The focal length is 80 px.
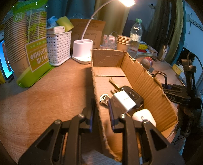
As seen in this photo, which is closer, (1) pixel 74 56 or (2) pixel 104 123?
(2) pixel 104 123

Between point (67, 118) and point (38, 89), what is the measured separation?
0.384 feet

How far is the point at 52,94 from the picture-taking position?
0.522ft

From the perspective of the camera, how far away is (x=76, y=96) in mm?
169

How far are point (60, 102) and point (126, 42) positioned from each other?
35.2 centimetres

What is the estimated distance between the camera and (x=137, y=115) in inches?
4.79

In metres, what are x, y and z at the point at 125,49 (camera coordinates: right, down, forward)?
(0.121, -0.156, 0.345)

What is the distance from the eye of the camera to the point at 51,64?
23.4cm

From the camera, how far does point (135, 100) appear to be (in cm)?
15.2

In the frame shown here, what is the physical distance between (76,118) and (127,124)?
0.168 ft

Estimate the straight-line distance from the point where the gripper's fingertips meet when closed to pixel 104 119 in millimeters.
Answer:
37

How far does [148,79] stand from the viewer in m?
0.154

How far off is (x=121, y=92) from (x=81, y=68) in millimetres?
161

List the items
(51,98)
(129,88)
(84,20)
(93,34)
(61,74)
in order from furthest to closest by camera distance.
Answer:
(93,34) > (84,20) > (61,74) > (129,88) > (51,98)

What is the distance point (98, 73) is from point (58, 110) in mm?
154

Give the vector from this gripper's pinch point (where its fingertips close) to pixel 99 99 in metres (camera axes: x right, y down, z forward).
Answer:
(-0.003, 0.004, 0.038)

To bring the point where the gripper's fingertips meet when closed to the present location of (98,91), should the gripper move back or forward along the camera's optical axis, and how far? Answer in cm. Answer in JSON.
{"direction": "forward", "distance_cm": 5.6}

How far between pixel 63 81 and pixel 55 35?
142 millimetres

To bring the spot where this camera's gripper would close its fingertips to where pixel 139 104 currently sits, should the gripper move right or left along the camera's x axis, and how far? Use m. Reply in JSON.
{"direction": "right", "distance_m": 0.081}

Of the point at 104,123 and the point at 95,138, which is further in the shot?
the point at 104,123

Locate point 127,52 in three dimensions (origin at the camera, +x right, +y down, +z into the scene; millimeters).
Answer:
(91, -100, 244)

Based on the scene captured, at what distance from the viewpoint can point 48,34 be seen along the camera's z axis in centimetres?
17.1

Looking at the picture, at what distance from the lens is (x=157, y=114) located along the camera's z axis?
115mm

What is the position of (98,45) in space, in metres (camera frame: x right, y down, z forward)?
(-0.013, -0.181, 0.364)

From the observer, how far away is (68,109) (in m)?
0.139

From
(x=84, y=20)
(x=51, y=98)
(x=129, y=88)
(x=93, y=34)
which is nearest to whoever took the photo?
(x=51, y=98)

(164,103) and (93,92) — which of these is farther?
(93,92)
